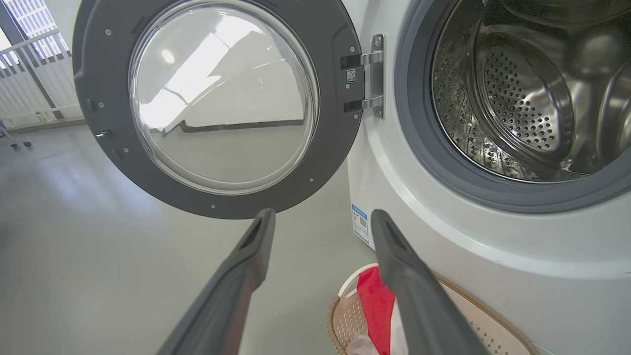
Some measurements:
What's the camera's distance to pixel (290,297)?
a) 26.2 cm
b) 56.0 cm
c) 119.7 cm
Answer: b
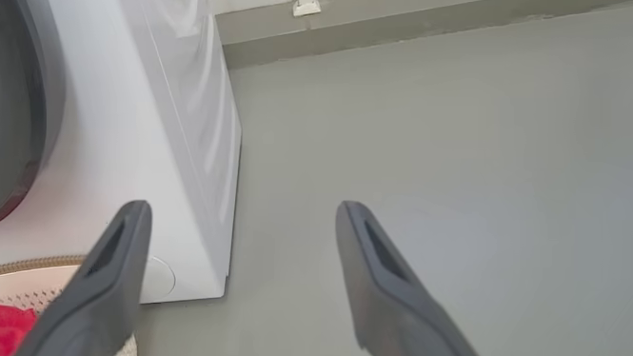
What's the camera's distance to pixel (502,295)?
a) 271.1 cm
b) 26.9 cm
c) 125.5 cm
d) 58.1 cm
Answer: d
